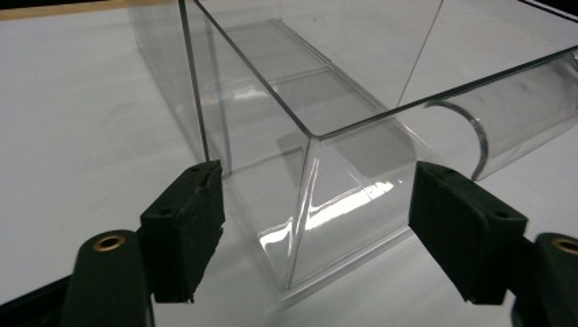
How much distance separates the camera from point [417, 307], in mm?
143 mm.
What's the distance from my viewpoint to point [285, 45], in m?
0.304 m.
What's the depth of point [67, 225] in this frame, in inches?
6.1 in.
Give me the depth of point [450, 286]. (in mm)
151 mm.
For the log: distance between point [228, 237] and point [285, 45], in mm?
218 mm.
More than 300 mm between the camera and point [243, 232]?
No.
